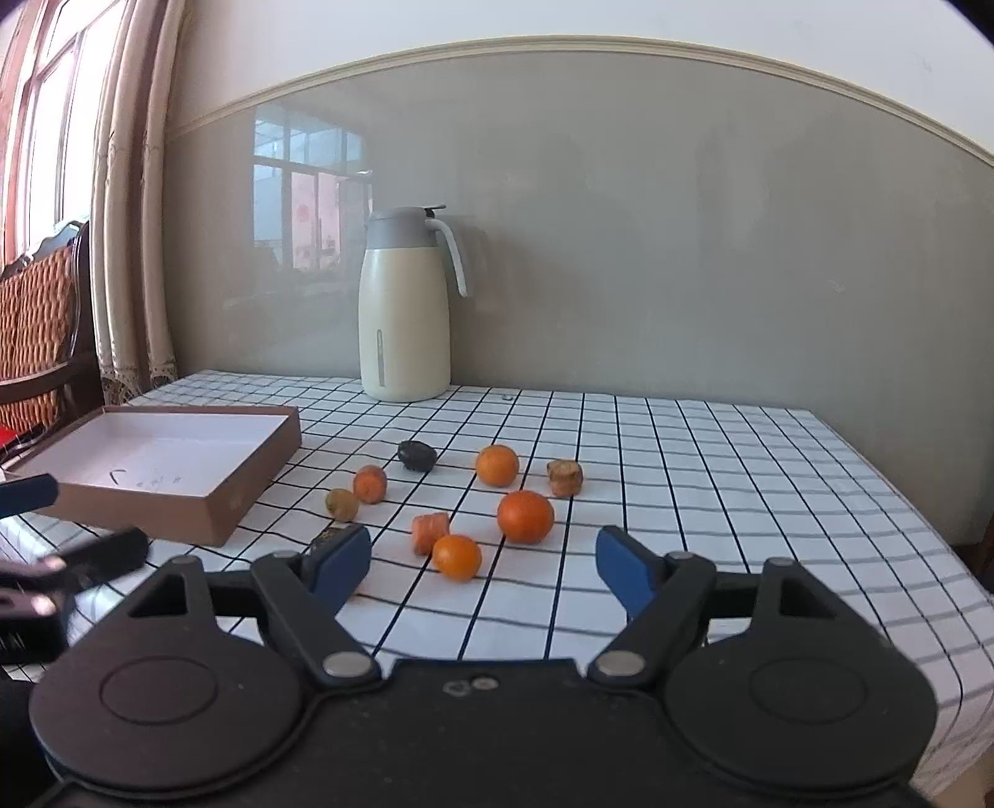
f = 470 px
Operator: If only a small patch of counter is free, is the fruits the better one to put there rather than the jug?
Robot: Yes.
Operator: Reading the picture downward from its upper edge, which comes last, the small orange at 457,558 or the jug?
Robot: The small orange.
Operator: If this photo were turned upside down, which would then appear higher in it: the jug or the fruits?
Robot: The fruits.
